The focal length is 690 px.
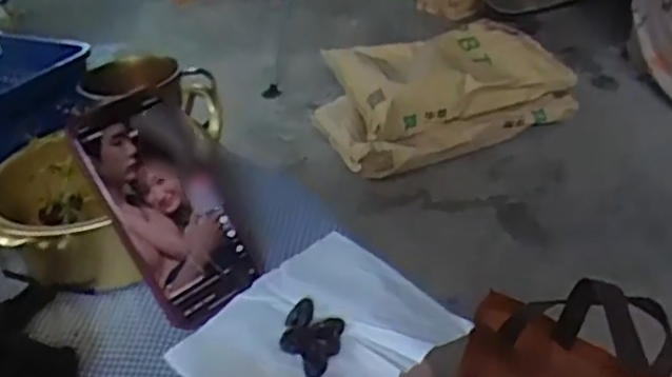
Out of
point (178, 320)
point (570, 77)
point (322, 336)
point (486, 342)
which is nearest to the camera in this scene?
point (322, 336)

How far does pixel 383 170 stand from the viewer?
209.9cm

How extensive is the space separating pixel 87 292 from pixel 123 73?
0.253m

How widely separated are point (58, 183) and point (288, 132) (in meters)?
2.065

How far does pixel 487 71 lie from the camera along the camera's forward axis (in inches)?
95.54

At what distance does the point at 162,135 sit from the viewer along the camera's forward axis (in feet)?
1.583

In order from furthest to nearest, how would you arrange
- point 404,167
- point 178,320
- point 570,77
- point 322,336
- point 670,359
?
point 570,77
point 404,167
point 670,359
point 178,320
point 322,336

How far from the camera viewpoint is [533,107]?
233.4cm

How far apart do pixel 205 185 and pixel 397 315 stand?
163mm

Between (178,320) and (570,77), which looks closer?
(178,320)

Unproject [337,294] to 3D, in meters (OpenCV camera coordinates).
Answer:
(0.001, 0.074, 0.480)

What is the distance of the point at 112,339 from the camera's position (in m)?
0.475

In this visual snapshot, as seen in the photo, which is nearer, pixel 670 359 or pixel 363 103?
pixel 670 359

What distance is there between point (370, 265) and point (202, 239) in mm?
125

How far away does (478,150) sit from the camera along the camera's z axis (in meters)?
2.195

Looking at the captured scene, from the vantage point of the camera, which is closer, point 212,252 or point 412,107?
point 212,252

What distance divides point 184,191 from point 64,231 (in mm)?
86

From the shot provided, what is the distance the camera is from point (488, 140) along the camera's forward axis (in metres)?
2.222

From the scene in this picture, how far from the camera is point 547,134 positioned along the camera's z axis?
83.01 inches

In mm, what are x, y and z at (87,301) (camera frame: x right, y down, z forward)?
(-182, 83, 506)

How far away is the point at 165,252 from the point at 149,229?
20mm

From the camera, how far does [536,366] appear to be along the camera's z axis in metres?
0.744

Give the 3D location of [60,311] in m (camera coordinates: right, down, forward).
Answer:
(-0.201, 0.090, 0.503)
